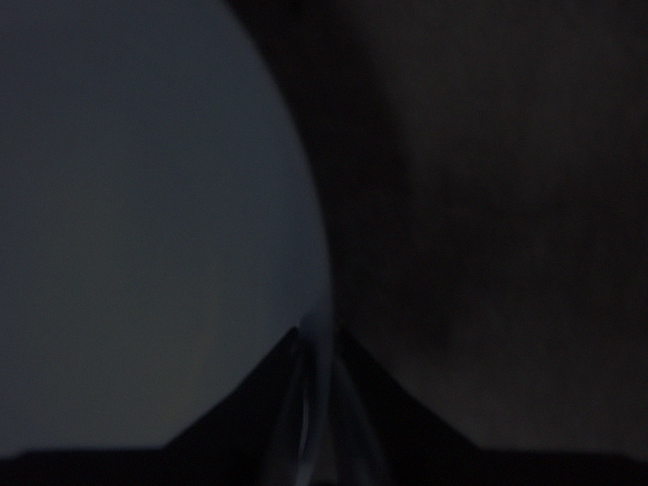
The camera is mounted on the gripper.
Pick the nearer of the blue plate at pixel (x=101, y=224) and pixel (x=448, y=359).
pixel (x=448, y=359)

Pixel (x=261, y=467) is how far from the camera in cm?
8.0

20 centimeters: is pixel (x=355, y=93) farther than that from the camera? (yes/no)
No.

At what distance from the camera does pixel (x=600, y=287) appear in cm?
11.9

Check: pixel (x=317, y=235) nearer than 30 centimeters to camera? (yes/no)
Yes.

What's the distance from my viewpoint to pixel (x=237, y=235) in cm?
14.6

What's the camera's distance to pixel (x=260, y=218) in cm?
14.2

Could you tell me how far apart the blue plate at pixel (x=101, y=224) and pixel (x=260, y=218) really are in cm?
5.2

